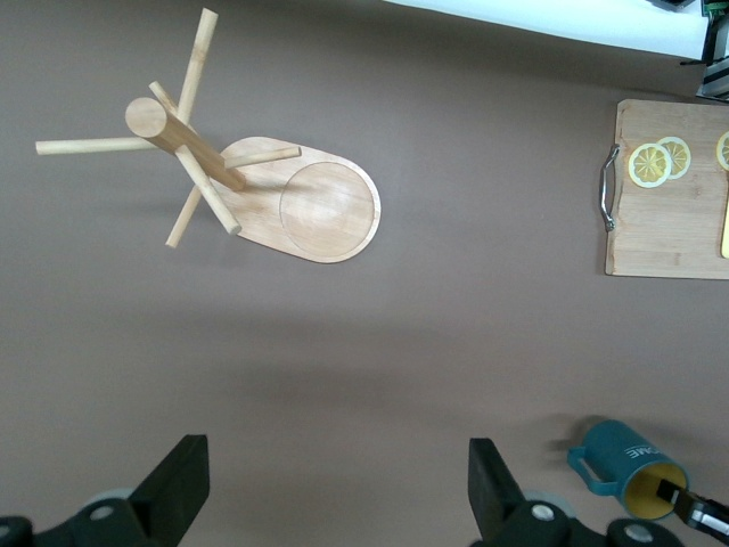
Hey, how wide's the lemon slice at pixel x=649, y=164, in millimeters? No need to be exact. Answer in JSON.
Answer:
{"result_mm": 59}
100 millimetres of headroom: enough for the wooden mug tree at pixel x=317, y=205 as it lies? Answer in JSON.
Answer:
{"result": false}
